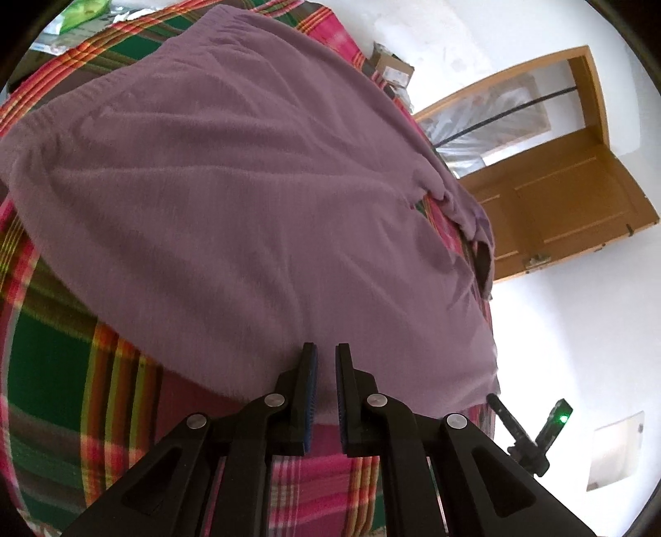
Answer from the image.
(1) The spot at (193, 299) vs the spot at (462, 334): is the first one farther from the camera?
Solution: Nope.
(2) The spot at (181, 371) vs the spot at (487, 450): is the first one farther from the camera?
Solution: Yep.
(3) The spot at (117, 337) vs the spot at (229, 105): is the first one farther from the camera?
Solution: Nope.
